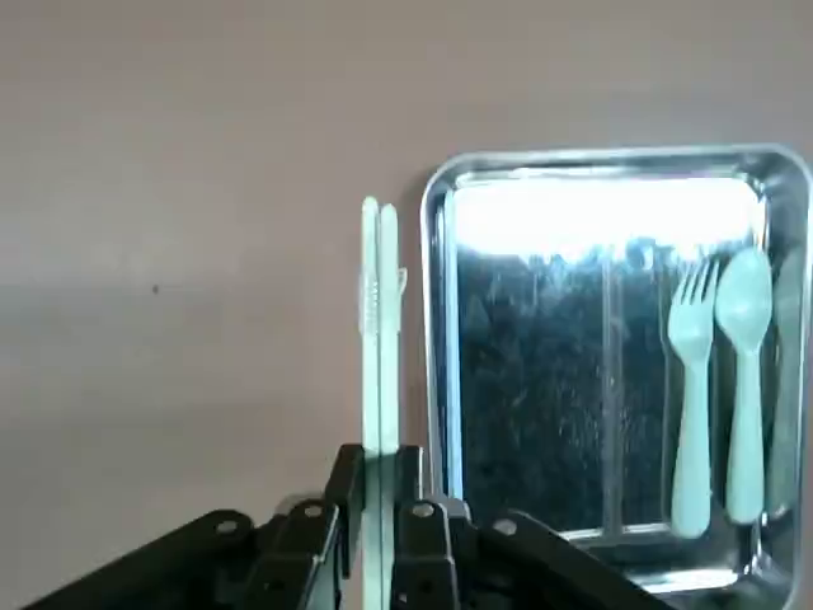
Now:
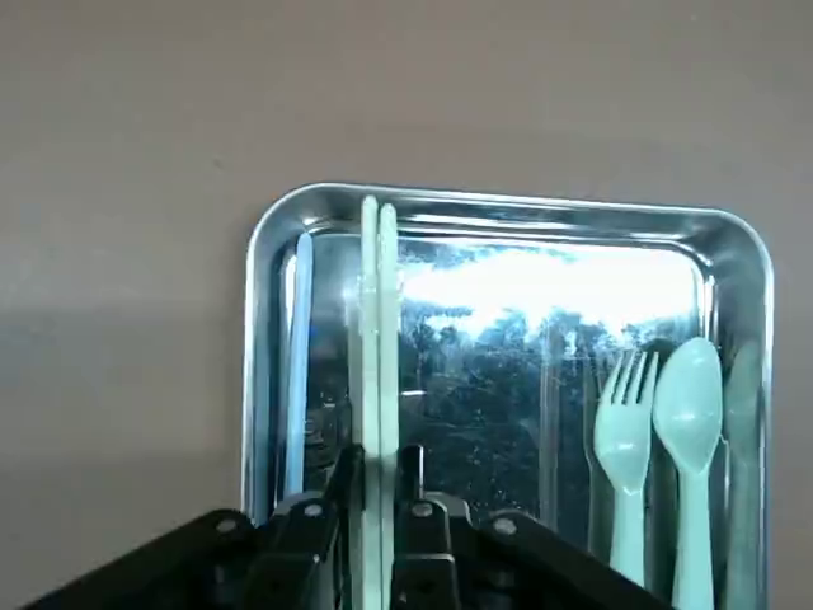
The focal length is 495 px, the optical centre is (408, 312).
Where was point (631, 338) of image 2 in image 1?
[697, 252]
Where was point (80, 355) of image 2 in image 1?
[304, 291]
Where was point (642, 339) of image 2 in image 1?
[705, 252]
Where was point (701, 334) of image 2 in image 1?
[755, 244]
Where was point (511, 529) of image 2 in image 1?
on the gripper
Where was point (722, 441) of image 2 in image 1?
[771, 325]
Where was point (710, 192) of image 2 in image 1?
[765, 127]
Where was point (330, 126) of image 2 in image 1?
[459, 109]
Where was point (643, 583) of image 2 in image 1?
[707, 434]
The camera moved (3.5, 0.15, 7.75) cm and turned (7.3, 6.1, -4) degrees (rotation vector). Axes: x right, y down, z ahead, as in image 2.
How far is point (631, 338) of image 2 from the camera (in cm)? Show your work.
Same point in image 1: (697, 252)
Lens distortion: small
Corrected for the turn = (697, 252) rotated by (-7.3, -6.1, 4) degrees = (630, 334)
Disparity in y = 334 − 338 = -4 px, too small to triangulate
Depth by eye ≈ 21.0 cm
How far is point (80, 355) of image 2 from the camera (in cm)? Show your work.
Same point in image 1: (304, 291)
Lens distortion: small
Corrected for the turn = (304, 291) rotated by (-7.3, -6.1, 4) degrees = (247, 345)
Disparity in x = 247 − 80 = 167 px
Pixels from centre = 247 − 408 = -161 px
Depth = (focal length × move right − pixels from centre × move ahead) ÷ disparity = (495 × 3.5 − (-161) × 7.75) ÷ 167 = (1732.5 − (-1247.75)) ÷ 167 = 2980.25 ÷ 167 = 17.8 cm
